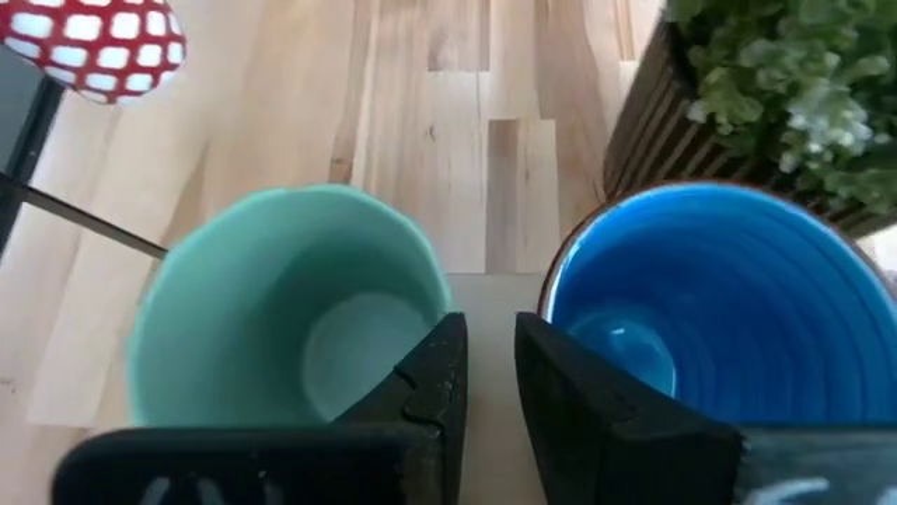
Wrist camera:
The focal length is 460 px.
Q1. how far to the teal green mug at pixel (297, 296) from the fingertips
(Unit: millimeters) A rough figure will do. Write numbers in words.
A1. ninety-three millimetres

Q2. So is the blue mug at pixel (708, 286) left of the fingers, or right of them?
A2. right

Q3. What's the remaining forward stroke to the blue mug at pixel (708, 286)? (Unit: millimeters) A rough figure will do. Write numbers in words.
A3. thirty-six millimetres

